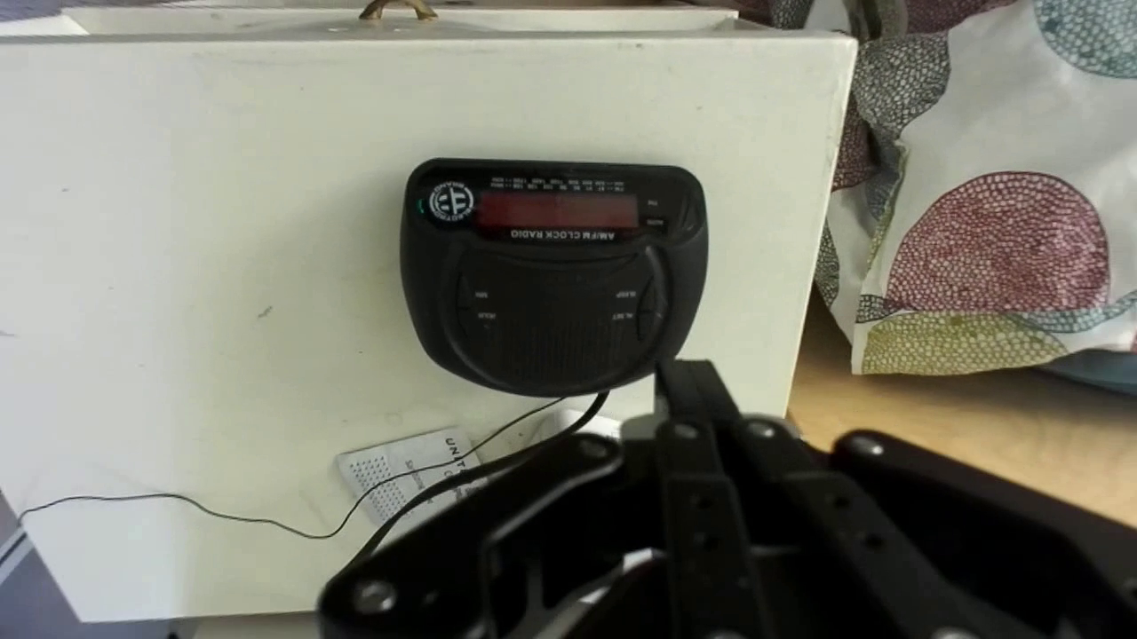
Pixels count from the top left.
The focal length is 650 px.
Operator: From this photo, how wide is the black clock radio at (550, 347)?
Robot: Approximately 13.2 cm
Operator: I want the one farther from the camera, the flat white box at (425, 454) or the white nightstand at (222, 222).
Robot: The flat white box
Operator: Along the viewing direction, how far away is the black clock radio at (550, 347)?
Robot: Approximately 28.8 cm
